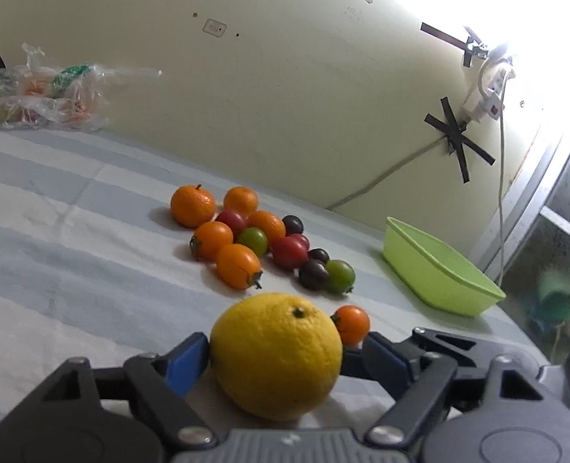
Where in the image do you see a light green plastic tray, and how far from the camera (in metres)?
(435, 272), 0.330 metres

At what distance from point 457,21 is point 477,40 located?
0.056m

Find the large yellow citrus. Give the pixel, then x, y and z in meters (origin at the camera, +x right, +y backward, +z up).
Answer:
[276,355], at (-0.003, -0.110, -0.044)

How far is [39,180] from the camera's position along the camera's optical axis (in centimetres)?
23.3

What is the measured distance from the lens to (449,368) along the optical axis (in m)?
0.082

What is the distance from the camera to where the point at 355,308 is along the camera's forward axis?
0.206 metres

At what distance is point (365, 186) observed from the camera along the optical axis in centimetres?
59.7

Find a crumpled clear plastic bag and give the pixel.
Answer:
(25, 93)

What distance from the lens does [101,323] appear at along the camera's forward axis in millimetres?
148

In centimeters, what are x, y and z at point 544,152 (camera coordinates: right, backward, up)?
(61.9, -58.3, 21.1)

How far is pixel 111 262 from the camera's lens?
0.194m

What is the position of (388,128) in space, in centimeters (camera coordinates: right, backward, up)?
(18.6, -55.2, 19.0)

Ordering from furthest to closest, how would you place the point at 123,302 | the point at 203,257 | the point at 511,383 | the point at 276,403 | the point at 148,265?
the point at 203,257 > the point at 148,265 > the point at 123,302 > the point at 276,403 > the point at 511,383

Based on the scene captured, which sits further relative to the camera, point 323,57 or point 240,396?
point 323,57

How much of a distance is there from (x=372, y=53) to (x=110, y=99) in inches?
17.25

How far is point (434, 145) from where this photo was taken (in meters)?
0.577

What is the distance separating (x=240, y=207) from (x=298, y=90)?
0.936ft

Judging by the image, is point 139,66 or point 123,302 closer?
point 123,302

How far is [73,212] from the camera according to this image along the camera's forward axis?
0.717 feet

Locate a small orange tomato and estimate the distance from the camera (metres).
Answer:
[352,322], 0.201 metres

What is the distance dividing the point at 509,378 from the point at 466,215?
694 mm
